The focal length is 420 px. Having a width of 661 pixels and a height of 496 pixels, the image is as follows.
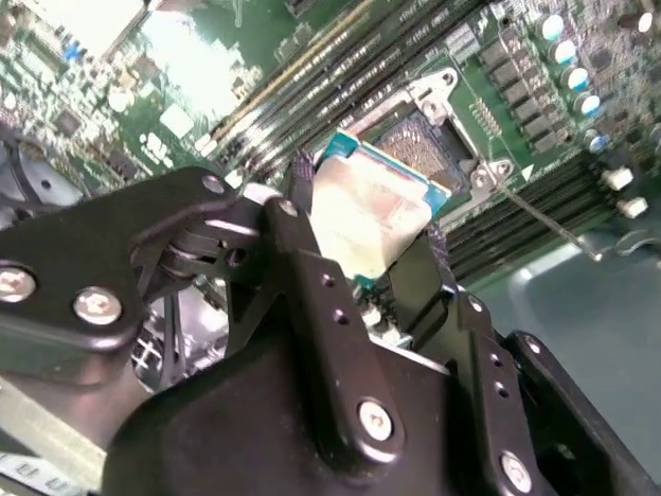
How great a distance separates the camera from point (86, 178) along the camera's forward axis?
0.23 meters

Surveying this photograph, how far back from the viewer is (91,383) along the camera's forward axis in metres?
0.06

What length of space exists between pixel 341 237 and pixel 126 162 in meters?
0.15

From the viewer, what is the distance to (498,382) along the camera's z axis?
86 mm

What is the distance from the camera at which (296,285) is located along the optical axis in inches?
3.21

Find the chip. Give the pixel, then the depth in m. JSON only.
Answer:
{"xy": [377, 206], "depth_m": 0.140}

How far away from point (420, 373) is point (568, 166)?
175 mm

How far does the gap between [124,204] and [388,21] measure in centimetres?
14.7

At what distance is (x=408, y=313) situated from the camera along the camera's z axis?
0.14 meters

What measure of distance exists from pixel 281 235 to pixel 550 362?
75 mm

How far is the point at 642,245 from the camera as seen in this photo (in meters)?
0.21

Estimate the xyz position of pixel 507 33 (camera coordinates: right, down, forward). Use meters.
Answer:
(0.077, -0.093, 0.181)

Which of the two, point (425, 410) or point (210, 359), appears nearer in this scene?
point (425, 410)

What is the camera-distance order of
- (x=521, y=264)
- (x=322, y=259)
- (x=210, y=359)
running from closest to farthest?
(x=322, y=259), (x=521, y=264), (x=210, y=359)

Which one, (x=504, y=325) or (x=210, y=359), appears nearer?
(x=504, y=325)

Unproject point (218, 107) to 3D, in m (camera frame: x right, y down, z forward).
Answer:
(-0.055, -0.069, 0.205)

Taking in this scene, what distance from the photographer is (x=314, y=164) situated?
14.5 centimetres

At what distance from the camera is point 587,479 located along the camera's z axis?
83 millimetres
